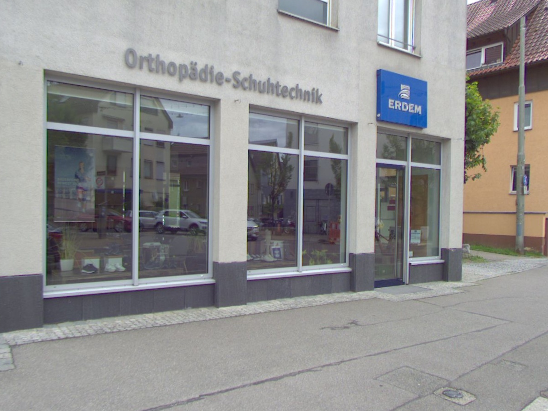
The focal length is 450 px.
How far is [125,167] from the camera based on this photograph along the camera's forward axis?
12100 millimetres

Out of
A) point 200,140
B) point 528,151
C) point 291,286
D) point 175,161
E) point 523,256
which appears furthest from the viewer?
point 528,151

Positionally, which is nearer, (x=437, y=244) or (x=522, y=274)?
(x=437, y=244)

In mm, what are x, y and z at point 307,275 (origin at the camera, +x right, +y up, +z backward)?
(557, -1136, -7723)

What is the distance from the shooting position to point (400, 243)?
30.7 ft

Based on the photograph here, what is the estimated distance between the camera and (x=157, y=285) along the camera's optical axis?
6.01m

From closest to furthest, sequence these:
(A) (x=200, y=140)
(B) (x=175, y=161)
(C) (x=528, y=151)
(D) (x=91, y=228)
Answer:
(A) (x=200, y=140) → (D) (x=91, y=228) → (B) (x=175, y=161) → (C) (x=528, y=151)

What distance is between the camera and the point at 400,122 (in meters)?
8.97

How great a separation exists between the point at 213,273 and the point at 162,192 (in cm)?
612

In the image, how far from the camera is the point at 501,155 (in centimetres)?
2177

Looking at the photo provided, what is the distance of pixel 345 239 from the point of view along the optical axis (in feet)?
28.1

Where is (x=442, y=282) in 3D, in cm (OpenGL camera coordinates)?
(344, -151, -955)

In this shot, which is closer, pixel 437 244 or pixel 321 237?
pixel 437 244

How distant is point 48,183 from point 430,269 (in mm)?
7637

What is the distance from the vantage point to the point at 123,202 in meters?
11.7

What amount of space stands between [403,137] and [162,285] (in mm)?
6730

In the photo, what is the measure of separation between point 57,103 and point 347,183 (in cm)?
509

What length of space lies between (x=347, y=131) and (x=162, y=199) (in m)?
5.89

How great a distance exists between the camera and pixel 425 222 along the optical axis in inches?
417

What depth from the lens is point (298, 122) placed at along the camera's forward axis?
25.6 ft

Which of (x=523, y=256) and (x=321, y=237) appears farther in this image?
(x=523, y=256)

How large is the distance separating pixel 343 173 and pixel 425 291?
255 centimetres

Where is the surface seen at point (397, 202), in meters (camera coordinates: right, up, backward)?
(2.95, 0.06, -11.16)
